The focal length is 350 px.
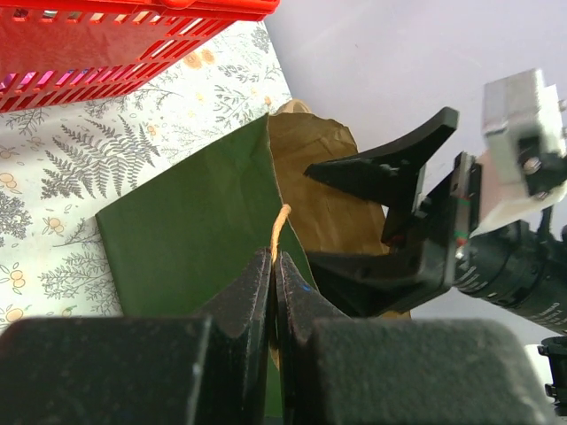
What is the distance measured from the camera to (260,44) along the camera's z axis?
705mm

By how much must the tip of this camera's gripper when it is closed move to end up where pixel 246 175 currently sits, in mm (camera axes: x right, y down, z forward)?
(-18, -44, 79)

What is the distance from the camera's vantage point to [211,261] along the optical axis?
0.852ft

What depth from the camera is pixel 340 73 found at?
712 mm

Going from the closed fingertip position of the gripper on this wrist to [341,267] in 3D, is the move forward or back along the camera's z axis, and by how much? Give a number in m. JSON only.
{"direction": "forward", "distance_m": 0.063}

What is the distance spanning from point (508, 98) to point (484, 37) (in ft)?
1.694

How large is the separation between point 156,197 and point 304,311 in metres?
0.239

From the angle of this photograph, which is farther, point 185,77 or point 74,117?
point 185,77

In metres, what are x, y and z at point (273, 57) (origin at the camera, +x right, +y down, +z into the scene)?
(-0.007, -0.331, 0.727)

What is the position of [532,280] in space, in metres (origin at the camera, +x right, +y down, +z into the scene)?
(0.159, 0.040, 0.213)

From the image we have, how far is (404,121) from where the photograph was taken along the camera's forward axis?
2.188 feet

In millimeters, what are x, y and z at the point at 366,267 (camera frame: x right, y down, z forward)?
(52, 30, 202)

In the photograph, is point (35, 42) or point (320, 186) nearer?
point (35, 42)

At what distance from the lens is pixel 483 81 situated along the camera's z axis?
57.6cm

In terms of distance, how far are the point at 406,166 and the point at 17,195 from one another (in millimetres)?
362

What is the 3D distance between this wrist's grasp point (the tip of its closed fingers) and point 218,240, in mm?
110

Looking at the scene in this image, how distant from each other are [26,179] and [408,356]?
416 millimetres

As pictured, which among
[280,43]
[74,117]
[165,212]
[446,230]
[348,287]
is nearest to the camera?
[446,230]

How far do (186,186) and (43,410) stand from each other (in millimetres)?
245

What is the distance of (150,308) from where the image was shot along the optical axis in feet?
1.069

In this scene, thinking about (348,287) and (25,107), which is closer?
(348,287)

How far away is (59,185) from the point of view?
0.369 m

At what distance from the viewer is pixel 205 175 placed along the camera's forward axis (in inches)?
9.91

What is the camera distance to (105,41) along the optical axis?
26.9 cm

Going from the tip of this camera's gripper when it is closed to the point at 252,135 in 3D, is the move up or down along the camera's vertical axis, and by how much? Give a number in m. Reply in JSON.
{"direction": "up", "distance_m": 0.069}

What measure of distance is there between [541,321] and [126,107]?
18.93 inches

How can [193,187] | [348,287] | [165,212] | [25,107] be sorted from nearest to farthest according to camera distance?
[348,287]
[193,187]
[165,212]
[25,107]
